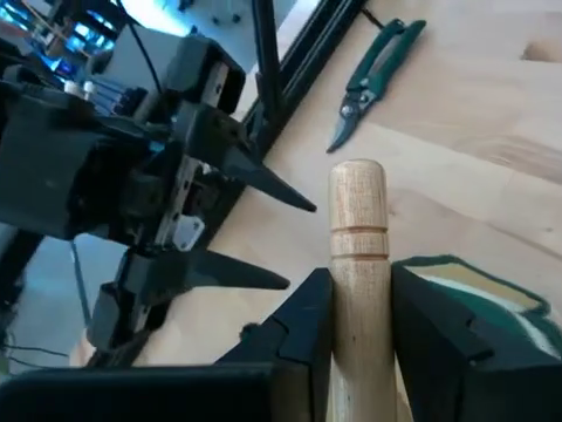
How far is the point at <49, 191> from me, looking through this camera? A rough figure will do. Don't use digits. -> seven inches
does the camera sit more than 70 inches from the point at <53, 305>
Yes or no? -> yes
For this image, determine the depth of the point at <296, 55>. A rough figure will do. Don't use digits. -> twenty-one inches
Of the two, the point at <310, 304> and the point at <453, 82>, which is closest to the camera? -> the point at <310, 304>
Which would the camera see as farther away: the point at <266, 100> or the point at <434, 42>? -> the point at <266, 100>
